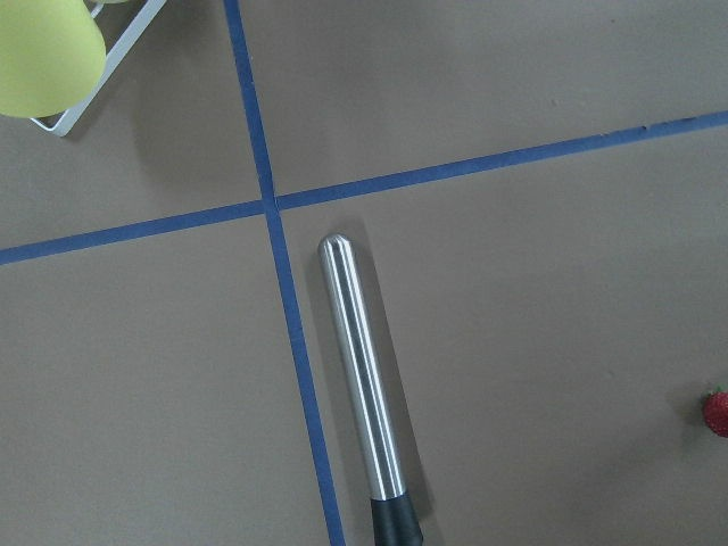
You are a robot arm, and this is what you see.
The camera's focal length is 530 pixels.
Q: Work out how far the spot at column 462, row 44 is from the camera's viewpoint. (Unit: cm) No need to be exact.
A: Roughly 36 centimeters.
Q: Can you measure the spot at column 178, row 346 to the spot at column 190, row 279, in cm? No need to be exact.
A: Roughly 5 centimeters.
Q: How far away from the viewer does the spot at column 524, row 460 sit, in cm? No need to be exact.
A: Roughly 36 centimeters.
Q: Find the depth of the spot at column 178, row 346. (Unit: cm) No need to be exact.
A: Roughly 35 centimeters.
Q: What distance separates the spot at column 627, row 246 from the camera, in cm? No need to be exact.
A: Roughly 37 centimeters.
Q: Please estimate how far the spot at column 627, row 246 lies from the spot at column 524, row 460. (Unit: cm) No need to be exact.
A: Roughly 16 centimeters.
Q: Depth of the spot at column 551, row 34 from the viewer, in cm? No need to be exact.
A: Roughly 37 centimeters.
